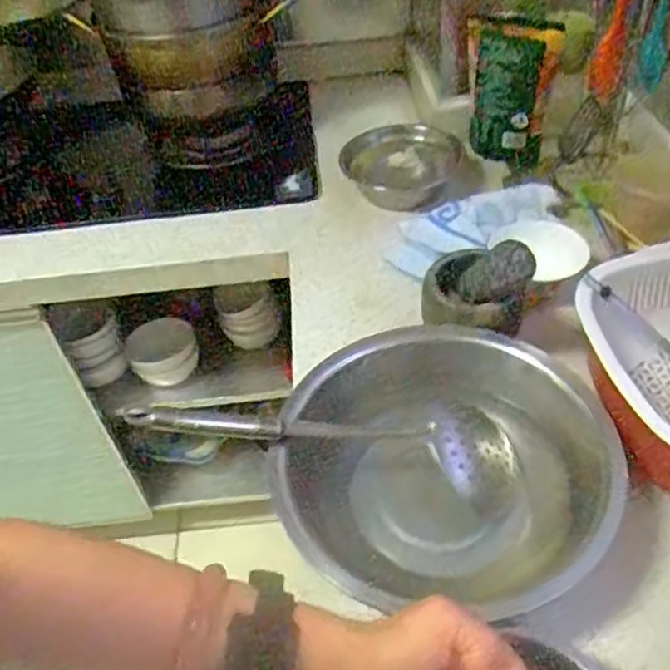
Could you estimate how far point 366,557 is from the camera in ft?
1.869

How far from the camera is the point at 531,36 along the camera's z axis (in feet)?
2.788

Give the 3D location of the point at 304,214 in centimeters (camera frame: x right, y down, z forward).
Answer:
(-4.3, -17.1, 92.6)

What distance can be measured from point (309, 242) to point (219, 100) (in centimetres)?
33.1

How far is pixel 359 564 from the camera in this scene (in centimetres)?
56.9

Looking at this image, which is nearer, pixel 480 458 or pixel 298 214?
pixel 480 458

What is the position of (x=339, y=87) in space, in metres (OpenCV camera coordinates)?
(0.009, -0.463, 1.224)

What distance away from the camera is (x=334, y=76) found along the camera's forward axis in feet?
3.999

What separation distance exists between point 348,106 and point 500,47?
14.97 inches

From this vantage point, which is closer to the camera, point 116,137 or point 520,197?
point 520,197

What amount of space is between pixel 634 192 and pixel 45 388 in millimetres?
970

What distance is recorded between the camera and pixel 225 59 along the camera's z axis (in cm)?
98.3

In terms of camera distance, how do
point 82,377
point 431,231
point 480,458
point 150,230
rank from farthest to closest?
point 82,377
point 150,230
point 431,231
point 480,458

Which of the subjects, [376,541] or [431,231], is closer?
[376,541]

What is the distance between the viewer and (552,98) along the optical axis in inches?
35.47

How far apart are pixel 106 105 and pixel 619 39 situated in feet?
2.598

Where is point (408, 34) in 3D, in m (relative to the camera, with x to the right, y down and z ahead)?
(0.130, -0.532, 1.158)

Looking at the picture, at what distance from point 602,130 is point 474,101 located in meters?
0.184

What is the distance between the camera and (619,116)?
2.868 ft

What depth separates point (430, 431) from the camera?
1.834 feet

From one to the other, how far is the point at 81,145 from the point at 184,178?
0.187m

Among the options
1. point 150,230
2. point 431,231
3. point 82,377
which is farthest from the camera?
point 82,377

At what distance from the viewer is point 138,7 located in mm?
890
